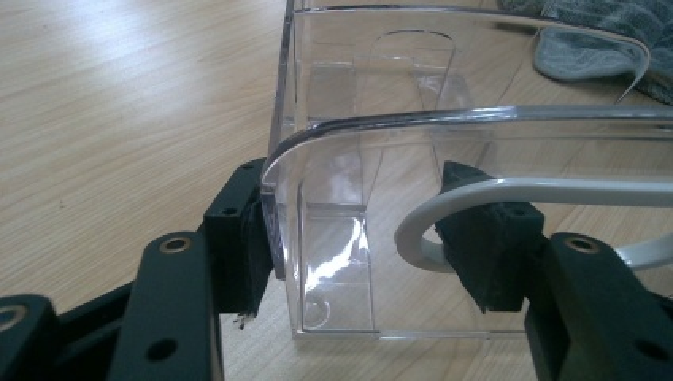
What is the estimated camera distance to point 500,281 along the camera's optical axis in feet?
0.265

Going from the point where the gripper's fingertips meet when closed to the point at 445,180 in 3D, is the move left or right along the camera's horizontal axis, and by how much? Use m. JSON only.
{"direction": "right", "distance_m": 0.019}

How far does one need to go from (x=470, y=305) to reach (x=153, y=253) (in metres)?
0.168

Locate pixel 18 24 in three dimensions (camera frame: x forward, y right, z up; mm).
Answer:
(312, -288, 151)

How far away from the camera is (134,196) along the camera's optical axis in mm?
212

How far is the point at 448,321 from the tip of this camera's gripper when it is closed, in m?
0.105

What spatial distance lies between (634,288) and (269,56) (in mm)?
309

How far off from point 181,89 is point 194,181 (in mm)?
97

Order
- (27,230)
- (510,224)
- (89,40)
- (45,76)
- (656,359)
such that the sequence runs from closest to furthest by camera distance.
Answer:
(656,359)
(510,224)
(27,230)
(45,76)
(89,40)

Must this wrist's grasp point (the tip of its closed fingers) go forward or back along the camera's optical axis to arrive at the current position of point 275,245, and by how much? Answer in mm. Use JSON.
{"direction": "back", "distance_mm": 18}

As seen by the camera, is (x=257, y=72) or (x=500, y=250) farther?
(x=257, y=72)

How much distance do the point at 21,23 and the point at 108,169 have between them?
0.218 metres

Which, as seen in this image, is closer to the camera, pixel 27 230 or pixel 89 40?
pixel 27 230

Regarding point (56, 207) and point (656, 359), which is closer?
point (656, 359)

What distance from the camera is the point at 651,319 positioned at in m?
0.053

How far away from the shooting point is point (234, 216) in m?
0.076

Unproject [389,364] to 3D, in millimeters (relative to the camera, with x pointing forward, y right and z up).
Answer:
(166, 27, -85)

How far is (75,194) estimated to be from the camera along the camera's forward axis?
0.210 metres

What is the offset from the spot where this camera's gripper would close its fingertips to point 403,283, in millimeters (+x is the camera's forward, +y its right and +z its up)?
(79, 28, -46)

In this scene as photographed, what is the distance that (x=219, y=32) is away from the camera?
0.330 meters

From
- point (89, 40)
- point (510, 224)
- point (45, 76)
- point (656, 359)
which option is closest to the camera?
point (656, 359)

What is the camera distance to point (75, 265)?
0.602 feet

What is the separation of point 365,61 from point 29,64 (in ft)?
0.919

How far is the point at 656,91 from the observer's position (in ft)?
1.035

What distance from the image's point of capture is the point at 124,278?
0.182m

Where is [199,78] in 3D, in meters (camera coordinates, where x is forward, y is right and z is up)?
(0.286, -0.113, 0.093)

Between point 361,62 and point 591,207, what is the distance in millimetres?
208
